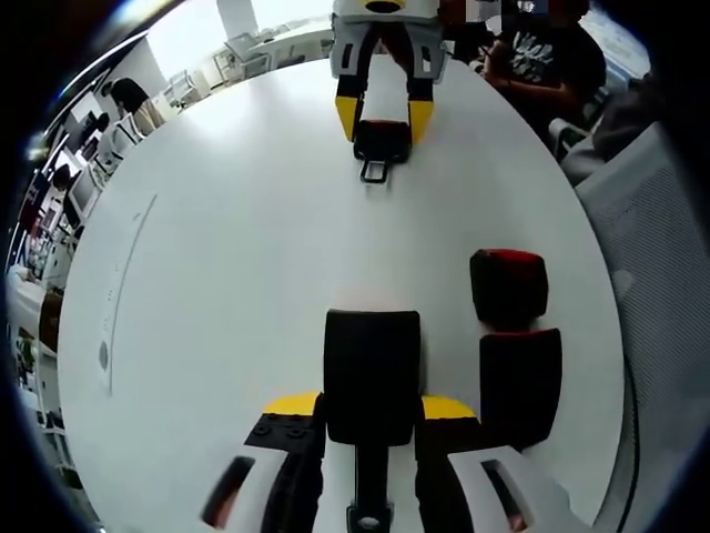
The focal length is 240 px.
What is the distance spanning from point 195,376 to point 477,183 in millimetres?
287

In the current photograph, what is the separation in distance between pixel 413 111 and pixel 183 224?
25.2 cm

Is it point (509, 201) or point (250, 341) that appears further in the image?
point (509, 201)

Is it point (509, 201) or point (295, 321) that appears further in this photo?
point (509, 201)

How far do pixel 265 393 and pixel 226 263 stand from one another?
0.106 metres

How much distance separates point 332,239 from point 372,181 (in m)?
0.060

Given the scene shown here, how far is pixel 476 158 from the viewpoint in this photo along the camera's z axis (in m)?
0.196

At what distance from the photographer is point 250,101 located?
0.291 metres

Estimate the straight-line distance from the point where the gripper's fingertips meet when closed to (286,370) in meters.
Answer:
0.058

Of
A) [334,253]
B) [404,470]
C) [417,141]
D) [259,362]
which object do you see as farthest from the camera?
[417,141]

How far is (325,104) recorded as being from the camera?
0.818ft

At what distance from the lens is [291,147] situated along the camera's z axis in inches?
8.47

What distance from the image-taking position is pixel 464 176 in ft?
0.612

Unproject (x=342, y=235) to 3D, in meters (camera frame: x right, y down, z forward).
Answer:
(-0.017, -0.033, 0.169)

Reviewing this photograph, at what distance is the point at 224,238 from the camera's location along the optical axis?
178mm

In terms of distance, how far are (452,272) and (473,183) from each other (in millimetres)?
94

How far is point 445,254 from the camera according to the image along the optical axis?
159 mm

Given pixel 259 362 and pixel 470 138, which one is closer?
pixel 259 362

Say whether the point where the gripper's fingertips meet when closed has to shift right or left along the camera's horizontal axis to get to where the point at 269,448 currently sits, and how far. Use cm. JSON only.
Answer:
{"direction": "left", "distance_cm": 3.5}

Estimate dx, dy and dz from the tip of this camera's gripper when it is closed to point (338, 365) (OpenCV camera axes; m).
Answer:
(-0.016, -0.020, -0.013)

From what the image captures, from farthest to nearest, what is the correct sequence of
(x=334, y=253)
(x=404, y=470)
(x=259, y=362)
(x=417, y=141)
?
1. (x=417, y=141)
2. (x=334, y=253)
3. (x=259, y=362)
4. (x=404, y=470)

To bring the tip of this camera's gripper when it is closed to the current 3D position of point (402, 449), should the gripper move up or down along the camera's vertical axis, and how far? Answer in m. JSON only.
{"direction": "down", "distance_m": 0.043}

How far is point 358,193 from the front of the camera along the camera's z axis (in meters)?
0.183

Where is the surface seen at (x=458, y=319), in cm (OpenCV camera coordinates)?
(6.0, 2.4, 14.3)

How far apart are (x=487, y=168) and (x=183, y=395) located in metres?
0.340

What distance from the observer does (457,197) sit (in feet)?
0.583

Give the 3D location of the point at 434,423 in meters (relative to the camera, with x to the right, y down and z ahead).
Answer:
(0.026, 0.054, 0.076)
